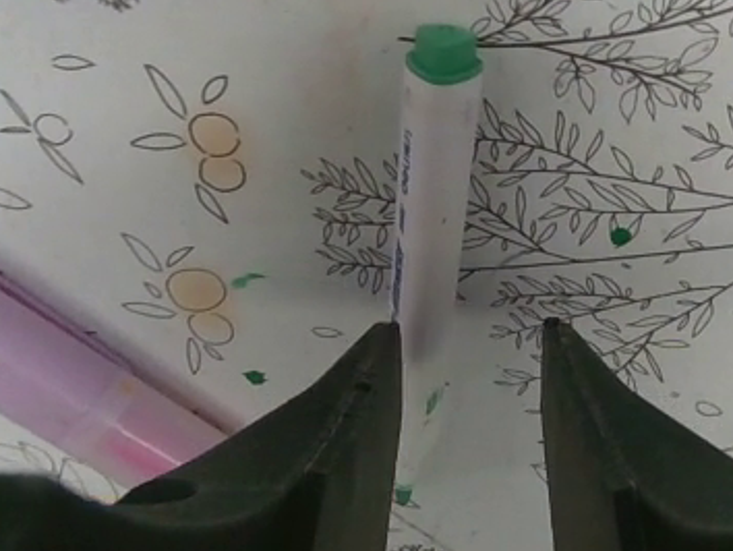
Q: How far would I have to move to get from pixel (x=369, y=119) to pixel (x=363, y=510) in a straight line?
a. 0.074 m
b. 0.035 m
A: a
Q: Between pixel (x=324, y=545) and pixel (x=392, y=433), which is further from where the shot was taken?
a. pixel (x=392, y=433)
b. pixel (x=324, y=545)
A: a
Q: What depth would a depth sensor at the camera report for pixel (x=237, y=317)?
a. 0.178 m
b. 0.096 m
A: a
